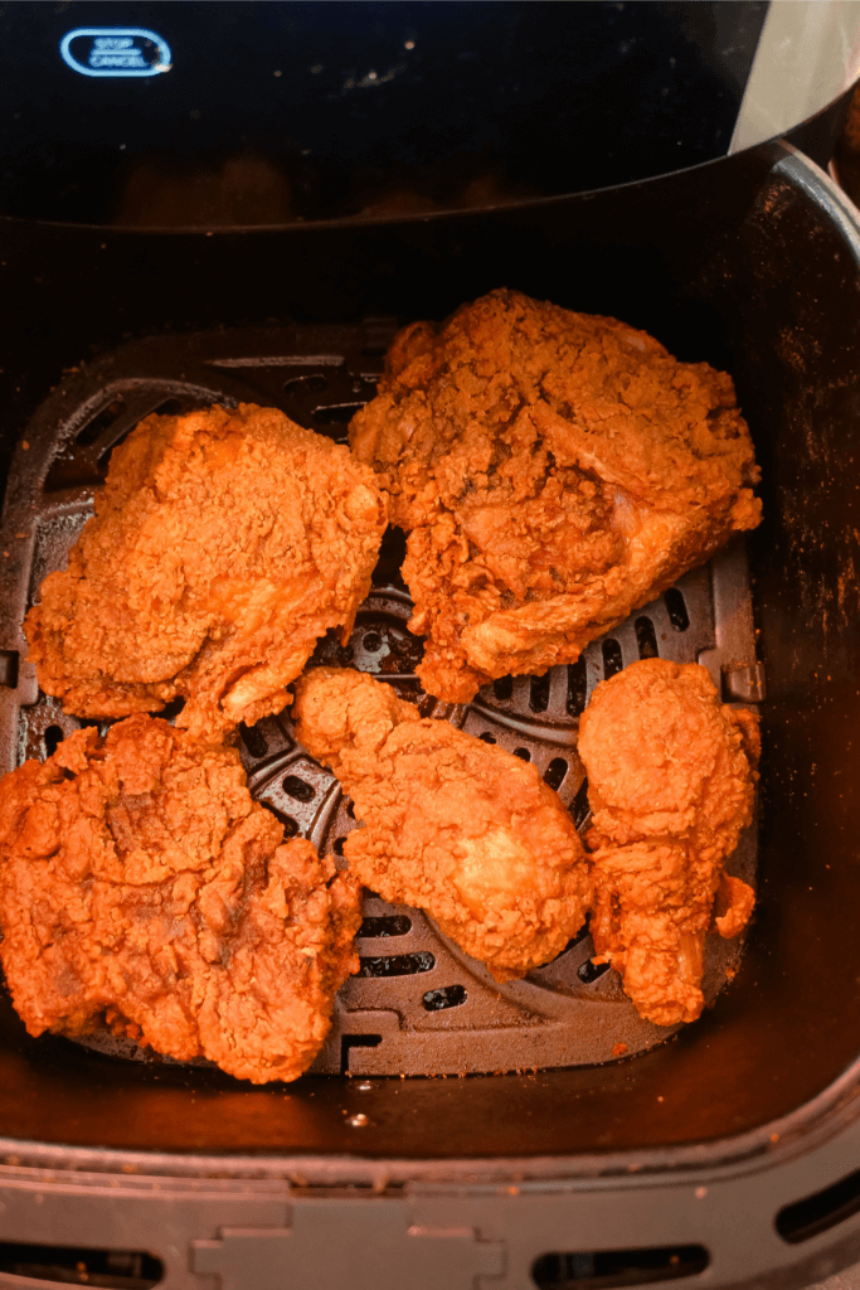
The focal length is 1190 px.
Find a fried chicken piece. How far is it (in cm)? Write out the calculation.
Position in the image: (547, 480)
Opposite edges: (412, 592), (705, 364)
Size in the image = sqrt((705 - 412)**2 + (592 - 364)**2) = 371 px
Real size ~ 11.0 cm
Depth = focal length * real size / size in the image = 1190 * 11.0 / 371 = 35.3 cm
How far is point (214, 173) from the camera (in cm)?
30.8
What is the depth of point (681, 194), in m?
0.34
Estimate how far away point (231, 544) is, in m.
0.34
